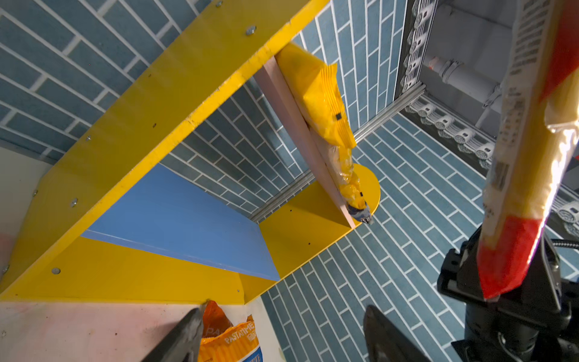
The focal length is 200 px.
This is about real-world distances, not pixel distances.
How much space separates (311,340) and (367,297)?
0.776 feet

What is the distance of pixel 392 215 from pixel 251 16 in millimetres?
696

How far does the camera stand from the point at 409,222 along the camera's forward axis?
685 mm

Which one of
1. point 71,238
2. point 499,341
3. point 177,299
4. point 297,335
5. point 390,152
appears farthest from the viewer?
point 390,152

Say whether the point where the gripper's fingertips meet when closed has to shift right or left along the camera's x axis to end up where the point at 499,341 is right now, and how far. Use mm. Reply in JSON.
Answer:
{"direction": "right", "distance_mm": 208}

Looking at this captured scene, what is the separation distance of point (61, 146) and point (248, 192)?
1.638 feet

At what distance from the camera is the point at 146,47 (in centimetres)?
35.3

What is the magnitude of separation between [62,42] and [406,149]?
36.08 inches

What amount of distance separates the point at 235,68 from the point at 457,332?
0.791 meters

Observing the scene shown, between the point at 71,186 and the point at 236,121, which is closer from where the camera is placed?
the point at 71,186

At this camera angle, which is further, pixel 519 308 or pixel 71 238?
pixel 71 238

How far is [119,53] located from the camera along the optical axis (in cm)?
34.2

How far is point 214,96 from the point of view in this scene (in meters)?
0.188

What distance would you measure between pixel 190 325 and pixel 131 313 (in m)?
0.378

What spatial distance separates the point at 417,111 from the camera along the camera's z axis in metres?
0.785

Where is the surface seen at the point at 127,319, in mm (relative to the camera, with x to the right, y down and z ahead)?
(-261, 191, 342)

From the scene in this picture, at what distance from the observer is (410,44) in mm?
625

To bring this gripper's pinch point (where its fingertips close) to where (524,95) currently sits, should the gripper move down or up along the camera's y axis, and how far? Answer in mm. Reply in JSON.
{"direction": "up", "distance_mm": 106}

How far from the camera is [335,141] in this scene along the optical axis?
21.3cm

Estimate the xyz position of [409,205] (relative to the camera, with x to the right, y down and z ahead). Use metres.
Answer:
(0.441, 0.026, 0.699)

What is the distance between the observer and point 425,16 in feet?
1.878

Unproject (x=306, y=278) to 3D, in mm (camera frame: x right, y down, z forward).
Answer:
(94, 284, 767)

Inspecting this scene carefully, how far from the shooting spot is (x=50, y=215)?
261 millimetres

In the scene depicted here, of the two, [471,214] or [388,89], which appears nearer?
[471,214]

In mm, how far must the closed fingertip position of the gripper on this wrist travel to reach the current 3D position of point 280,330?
771

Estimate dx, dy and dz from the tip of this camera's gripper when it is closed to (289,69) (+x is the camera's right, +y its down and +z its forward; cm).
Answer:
(0.7, -15.8, 8.7)

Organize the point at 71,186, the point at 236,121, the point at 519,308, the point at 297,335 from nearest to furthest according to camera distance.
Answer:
the point at 519,308 → the point at 71,186 → the point at 236,121 → the point at 297,335
